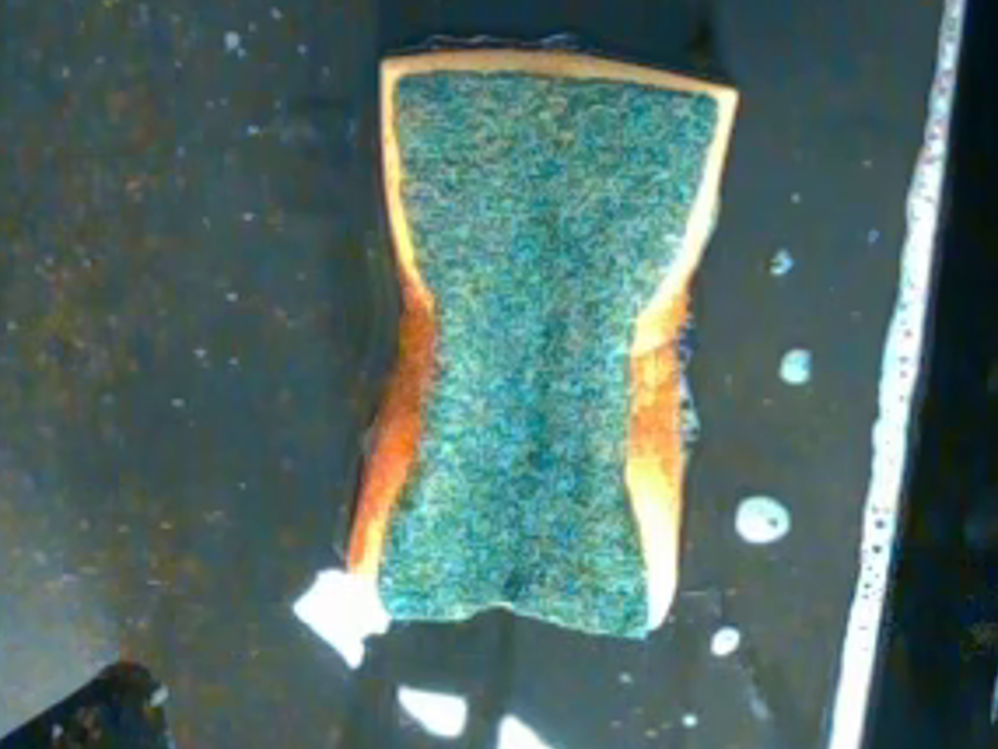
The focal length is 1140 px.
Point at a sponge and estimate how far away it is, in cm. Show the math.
Pixel: (555, 148)
Edges: (516, 610), (561, 55)
Span in the image = sqrt((561 - 516)**2 + (610 - 55)**2) = 557 px
Actual span ~ 8.6 cm
Depth = focal length * actual span / span in the image = 1140 * 8.6 / 557 = 17.6 cm
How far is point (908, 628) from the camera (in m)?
0.208
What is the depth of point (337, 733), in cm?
21.1
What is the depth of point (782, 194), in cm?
19.8
